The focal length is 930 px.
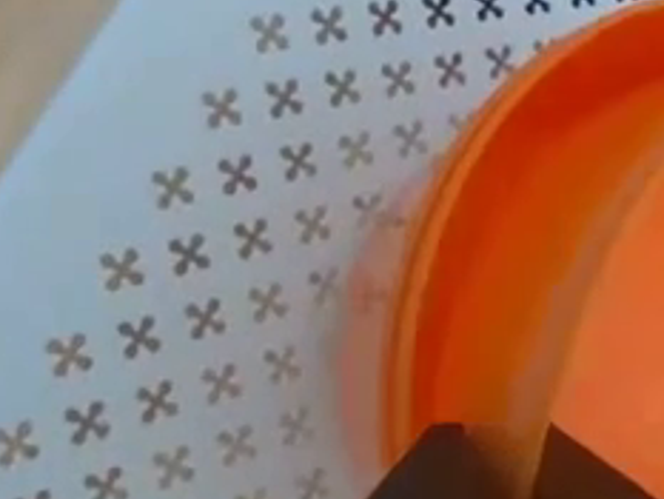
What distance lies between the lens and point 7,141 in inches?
11.62

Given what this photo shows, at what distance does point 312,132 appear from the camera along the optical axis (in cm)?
16.6

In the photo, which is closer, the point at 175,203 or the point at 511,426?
the point at 511,426

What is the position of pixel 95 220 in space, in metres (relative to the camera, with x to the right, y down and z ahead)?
(-0.037, -0.004, 0.152)

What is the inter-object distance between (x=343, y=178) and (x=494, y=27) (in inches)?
1.73

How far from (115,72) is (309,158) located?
0.035 metres

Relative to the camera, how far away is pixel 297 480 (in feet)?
0.534

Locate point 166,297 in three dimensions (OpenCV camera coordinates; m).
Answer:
(-0.027, 0.008, 0.155)

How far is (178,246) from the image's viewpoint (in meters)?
0.157

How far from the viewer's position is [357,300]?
6.61 inches

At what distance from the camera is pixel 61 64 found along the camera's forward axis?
30.2cm

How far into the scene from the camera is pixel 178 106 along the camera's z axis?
157 millimetres

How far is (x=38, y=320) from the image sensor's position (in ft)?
0.486

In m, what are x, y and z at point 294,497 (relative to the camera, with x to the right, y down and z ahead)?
(-0.006, 0.044, 0.163)

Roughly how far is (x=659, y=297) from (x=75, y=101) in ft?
0.313

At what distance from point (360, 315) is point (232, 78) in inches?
1.84

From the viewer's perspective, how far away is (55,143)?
0.492ft

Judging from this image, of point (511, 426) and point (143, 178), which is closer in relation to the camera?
point (511, 426)

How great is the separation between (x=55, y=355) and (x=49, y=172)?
0.093 feet

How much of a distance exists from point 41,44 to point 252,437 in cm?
18.6
